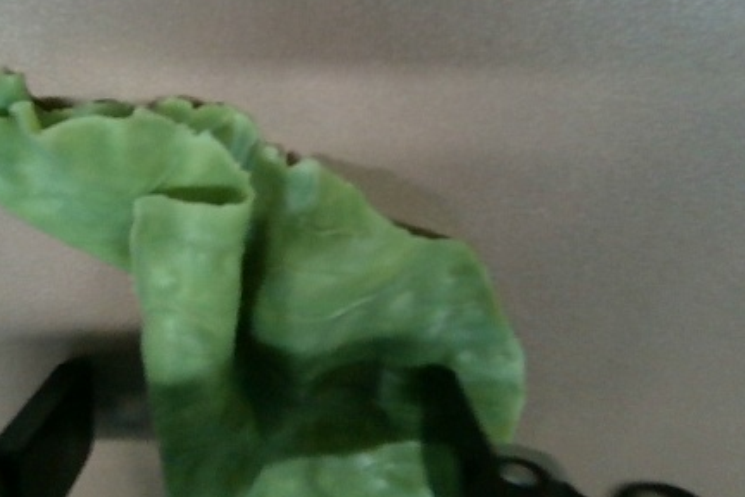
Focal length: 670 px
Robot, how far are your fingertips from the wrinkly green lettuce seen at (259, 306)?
About 4.9 cm from the wrinkly green lettuce seen at (259, 306).
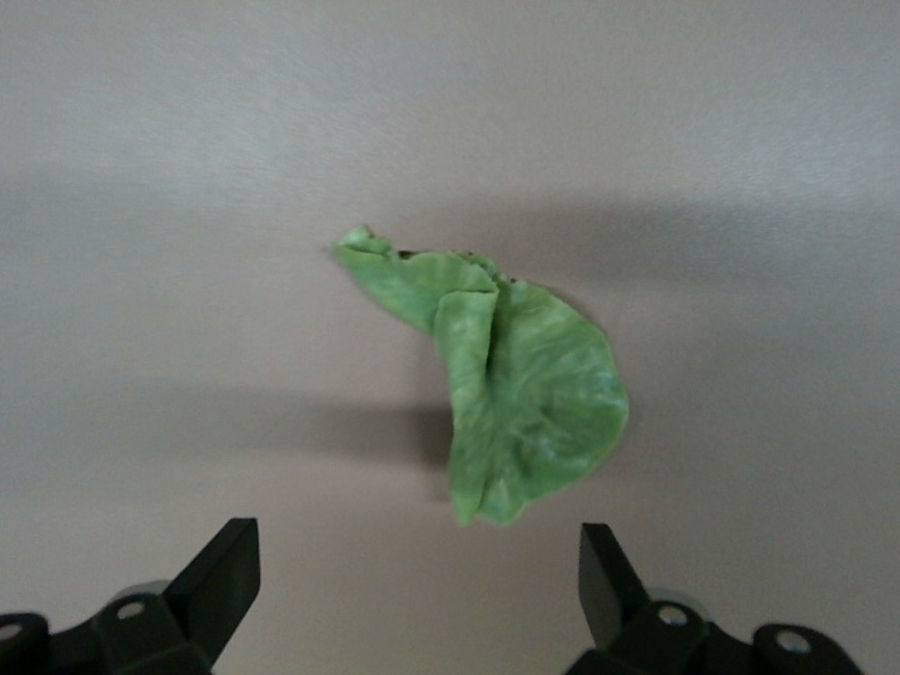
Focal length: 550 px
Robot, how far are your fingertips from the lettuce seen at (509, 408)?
About 8.8 cm from the lettuce seen at (509, 408).
